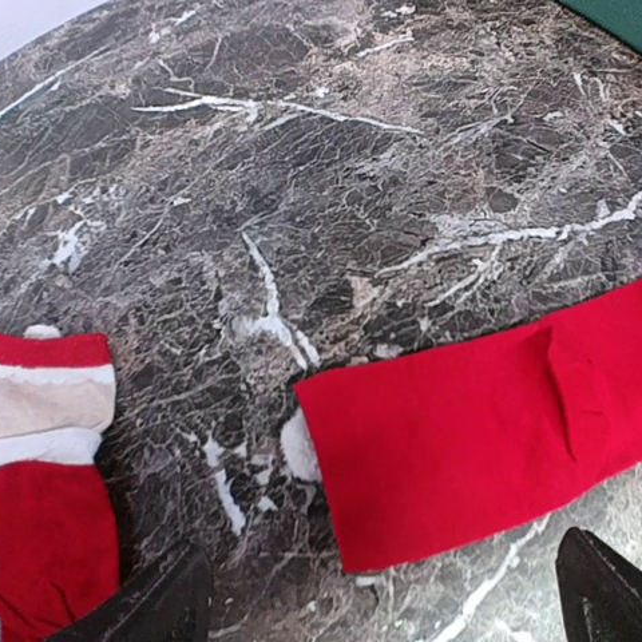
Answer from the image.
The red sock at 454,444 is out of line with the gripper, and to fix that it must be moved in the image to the left.
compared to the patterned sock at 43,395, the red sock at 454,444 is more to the right in this shot.
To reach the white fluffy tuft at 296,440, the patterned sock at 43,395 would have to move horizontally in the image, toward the right.
